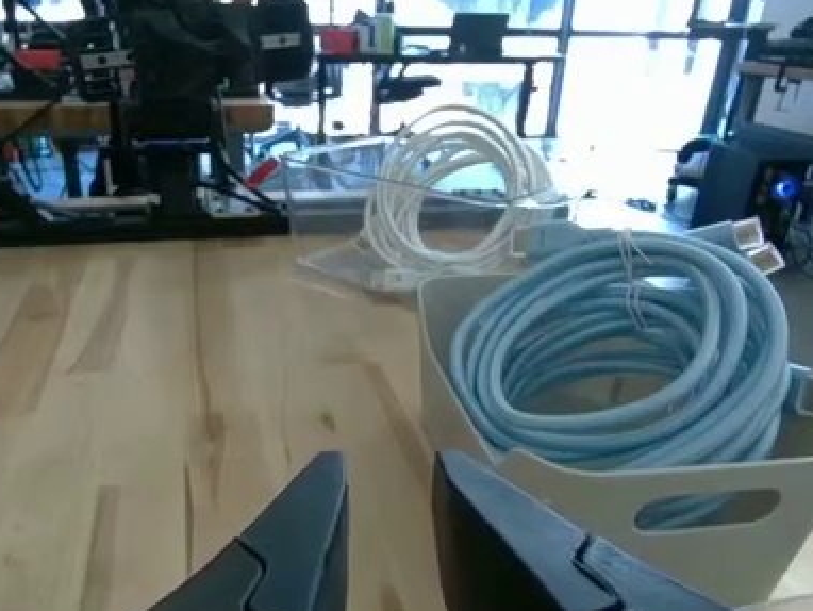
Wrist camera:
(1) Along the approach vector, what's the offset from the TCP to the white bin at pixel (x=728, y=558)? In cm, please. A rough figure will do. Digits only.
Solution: 13
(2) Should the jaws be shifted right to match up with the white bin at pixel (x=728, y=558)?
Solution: Yes
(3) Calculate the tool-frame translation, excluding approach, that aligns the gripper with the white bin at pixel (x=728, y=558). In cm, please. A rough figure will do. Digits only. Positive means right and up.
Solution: 14, -10
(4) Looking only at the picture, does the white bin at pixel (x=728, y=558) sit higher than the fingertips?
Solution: No
